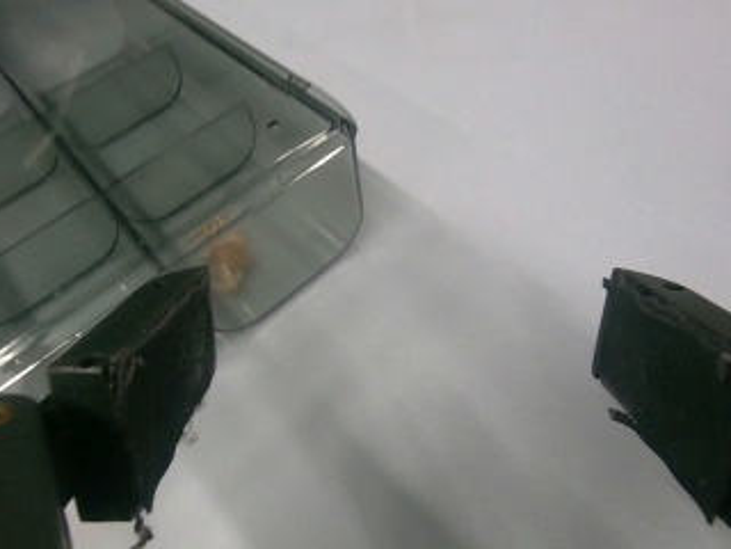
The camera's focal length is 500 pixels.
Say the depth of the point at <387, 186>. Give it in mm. About 185 millimeters.
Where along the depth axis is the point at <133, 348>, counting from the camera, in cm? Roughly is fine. About 7 centimeters.
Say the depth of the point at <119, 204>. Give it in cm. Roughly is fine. About 19 centimeters.
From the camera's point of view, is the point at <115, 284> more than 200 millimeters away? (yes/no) No.
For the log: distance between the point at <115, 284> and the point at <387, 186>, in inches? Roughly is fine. About 4 inches.
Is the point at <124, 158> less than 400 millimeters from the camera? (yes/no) Yes.
